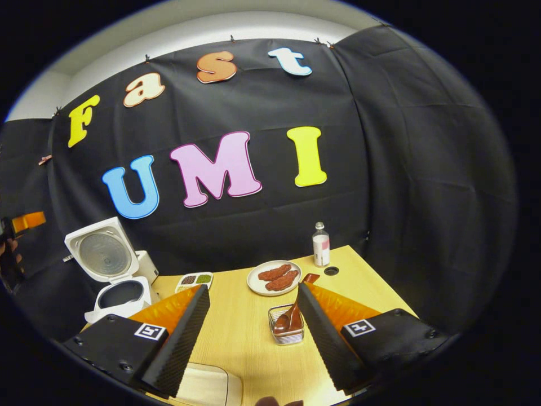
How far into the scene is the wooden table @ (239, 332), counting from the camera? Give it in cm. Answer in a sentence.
The estimated depth of the wooden table @ (239, 332) from the camera is 38.0 cm.
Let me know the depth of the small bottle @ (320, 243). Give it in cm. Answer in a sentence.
The small bottle @ (320, 243) lies at roughly 61.2 cm from the camera.
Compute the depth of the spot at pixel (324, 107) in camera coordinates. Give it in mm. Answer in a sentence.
The range from the camera to the spot at pixel (324, 107) is 773 mm.
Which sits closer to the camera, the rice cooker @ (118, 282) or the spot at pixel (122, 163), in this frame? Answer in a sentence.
In the comparison between the rice cooker @ (118, 282) and the spot at pixel (122, 163), the closer to the camera is the rice cooker @ (118, 282).
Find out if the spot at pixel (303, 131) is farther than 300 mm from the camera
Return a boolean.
True
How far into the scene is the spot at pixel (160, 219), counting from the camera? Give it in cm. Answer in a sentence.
The distance between the lens and the spot at pixel (160, 219) is 75.0 cm.
